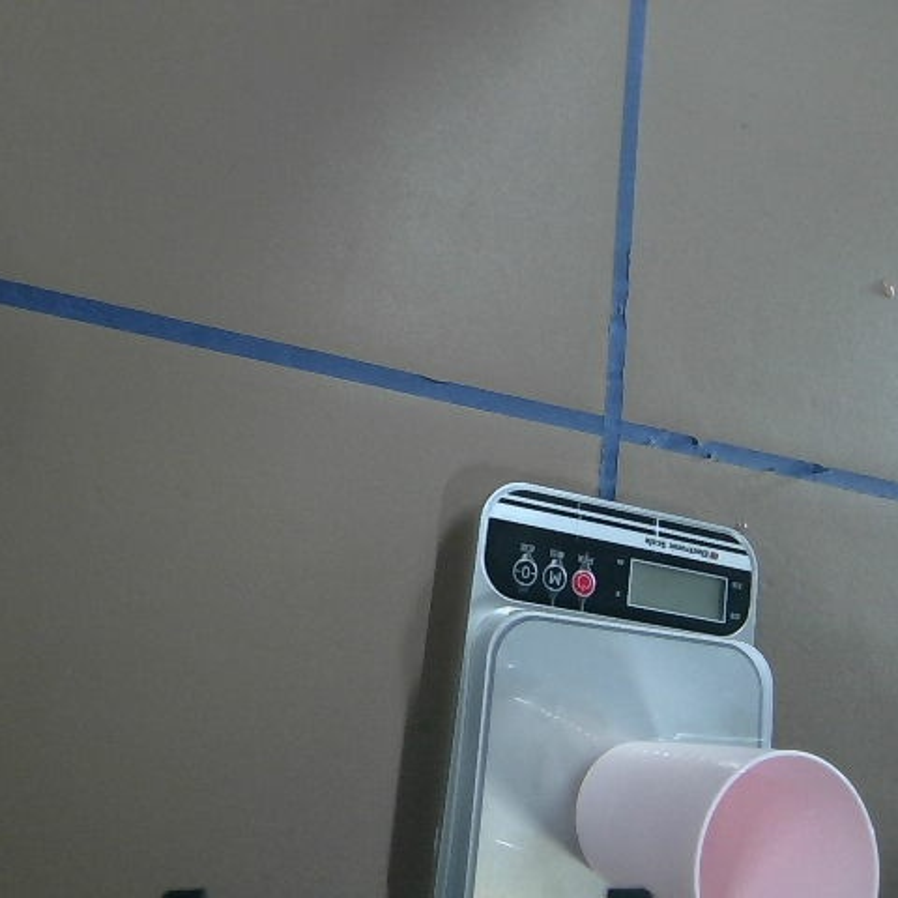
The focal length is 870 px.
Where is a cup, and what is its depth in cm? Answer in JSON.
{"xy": [678, 818], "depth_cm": 28.7}
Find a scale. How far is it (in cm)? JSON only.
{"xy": [612, 627], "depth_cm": 37.3}
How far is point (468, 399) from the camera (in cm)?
39.8
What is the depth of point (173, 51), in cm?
37.3
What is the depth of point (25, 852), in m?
0.314
